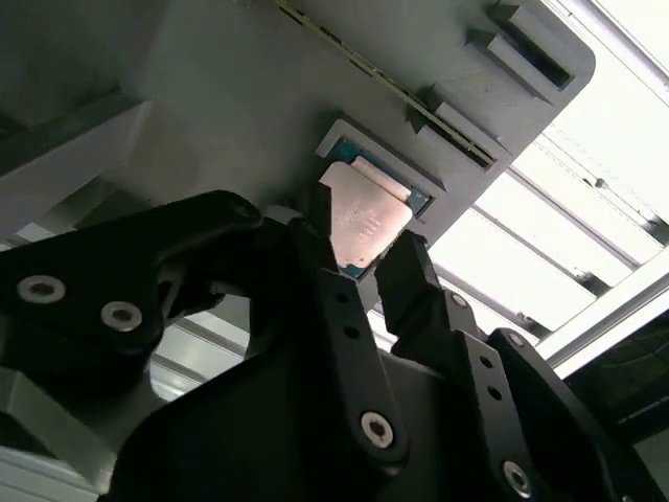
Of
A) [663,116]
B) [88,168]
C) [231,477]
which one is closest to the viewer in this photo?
[231,477]

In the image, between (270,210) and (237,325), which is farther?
(237,325)

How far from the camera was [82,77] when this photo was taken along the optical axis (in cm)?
16.9

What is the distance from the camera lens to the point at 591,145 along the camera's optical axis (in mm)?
183

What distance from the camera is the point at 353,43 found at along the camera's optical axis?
158 millimetres

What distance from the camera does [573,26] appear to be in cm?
15.8

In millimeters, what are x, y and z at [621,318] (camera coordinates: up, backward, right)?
(-39, -230, 162)

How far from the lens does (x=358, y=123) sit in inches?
6.82

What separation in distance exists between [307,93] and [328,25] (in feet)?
0.086

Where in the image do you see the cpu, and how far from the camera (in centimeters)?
(358,217), 18.1 centimeters

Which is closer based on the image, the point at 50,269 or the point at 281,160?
the point at 50,269

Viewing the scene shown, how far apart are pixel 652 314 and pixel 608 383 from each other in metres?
1.471

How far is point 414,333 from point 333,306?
0.142 ft

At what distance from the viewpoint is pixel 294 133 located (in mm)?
177

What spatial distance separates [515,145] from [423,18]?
6.5 centimetres

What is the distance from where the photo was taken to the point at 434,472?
0.067 metres

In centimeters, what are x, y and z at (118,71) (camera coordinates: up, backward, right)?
(7.2, -16.7, -8.7)

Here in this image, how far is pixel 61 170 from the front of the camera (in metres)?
0.133
